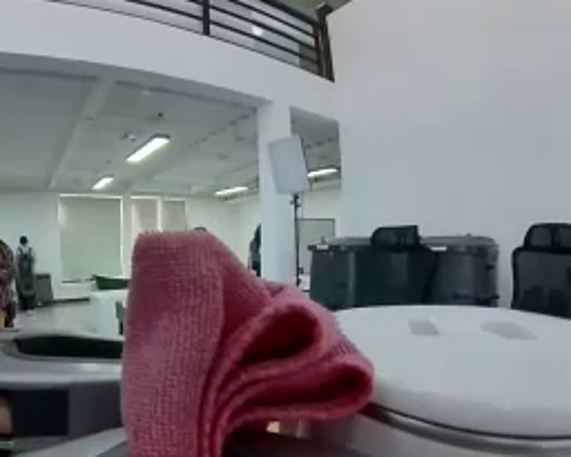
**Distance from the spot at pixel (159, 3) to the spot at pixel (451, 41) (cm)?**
around 258.1 centimetres

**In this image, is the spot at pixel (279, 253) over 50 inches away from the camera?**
yes

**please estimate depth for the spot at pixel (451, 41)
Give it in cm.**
around 288.8 centimetres

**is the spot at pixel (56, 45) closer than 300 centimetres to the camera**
yes

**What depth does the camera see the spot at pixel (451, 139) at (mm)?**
around 2956 millimetres

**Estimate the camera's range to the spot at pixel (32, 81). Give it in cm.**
around 235.2 centimetres

